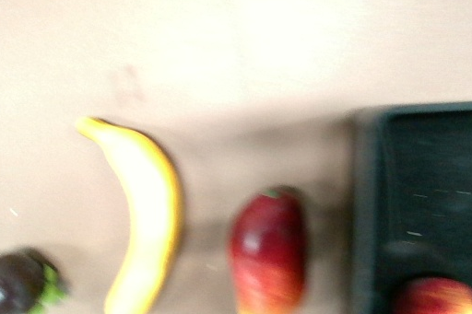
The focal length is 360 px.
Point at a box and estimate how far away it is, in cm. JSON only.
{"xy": [461, 179], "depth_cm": 28.5}
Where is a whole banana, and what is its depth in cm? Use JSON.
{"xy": [144, 220], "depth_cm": 29.4}
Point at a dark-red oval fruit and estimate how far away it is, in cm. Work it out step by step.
Pixel: (267, 256)
Endpoints: (229, 260), (306, 260)
Span in the image = 306 − 229 = 77 px
Real span ≈ 6.1 cm
Depth = focal length × real span / span in the image = 360 × 6.1 / 77 = 28.5 cm
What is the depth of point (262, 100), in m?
0.281
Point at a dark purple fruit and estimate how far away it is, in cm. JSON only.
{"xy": [11, 289], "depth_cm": 30.3}
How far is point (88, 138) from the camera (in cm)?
30.4
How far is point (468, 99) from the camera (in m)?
0.266
